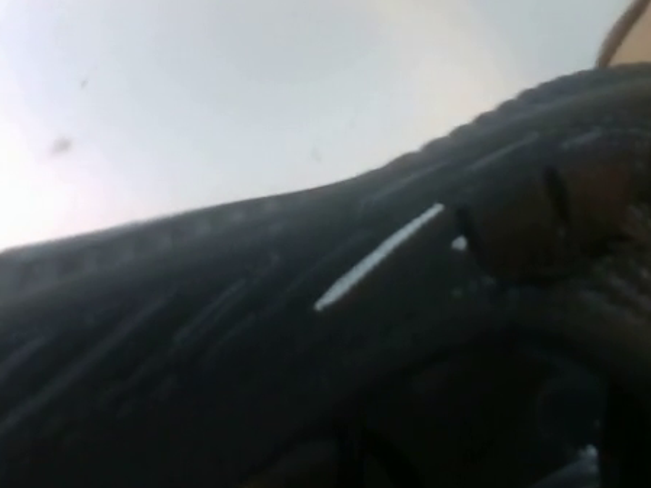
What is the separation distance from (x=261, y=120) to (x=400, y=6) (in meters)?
0.084

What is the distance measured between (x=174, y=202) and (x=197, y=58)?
0.069m

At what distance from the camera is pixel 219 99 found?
405 millimetres

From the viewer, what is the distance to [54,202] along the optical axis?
404 mm

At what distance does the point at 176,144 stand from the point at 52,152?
5.8cm

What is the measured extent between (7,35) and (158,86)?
79 millimetres

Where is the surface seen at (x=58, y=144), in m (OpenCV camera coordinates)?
(-0.124, -0.046, 0.409)

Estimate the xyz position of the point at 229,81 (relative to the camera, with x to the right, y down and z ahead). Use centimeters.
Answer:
(-4.4, -7.6, 40.6)

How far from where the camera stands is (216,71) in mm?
408

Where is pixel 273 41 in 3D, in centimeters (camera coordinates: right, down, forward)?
(-2.4, -9.5, 40.8)

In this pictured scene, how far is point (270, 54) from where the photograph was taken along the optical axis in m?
0.407

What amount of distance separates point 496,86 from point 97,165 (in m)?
0.186

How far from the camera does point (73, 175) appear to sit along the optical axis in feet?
1.331

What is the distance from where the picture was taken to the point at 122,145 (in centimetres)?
40.6

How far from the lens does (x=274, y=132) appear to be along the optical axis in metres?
0.400

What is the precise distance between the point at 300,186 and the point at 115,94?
99 millimetres

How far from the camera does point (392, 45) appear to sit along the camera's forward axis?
1.316ft

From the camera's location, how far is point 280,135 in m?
0.399
